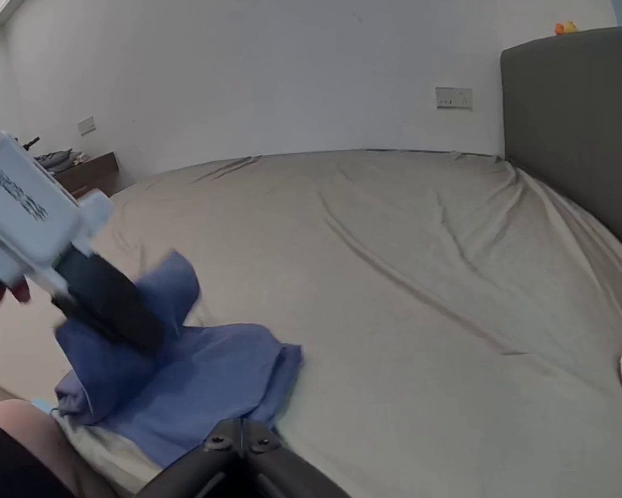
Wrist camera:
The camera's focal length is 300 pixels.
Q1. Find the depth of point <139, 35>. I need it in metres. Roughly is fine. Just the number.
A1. 1.3

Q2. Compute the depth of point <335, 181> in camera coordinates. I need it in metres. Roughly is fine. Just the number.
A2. 1.0

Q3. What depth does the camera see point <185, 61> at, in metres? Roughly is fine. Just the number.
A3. 1.3

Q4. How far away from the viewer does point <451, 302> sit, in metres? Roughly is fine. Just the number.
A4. 0.4

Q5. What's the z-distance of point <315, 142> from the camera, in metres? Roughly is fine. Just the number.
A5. 1.5

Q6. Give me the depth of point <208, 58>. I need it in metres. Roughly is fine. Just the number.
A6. 1.3

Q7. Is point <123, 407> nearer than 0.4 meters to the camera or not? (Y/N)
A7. Y

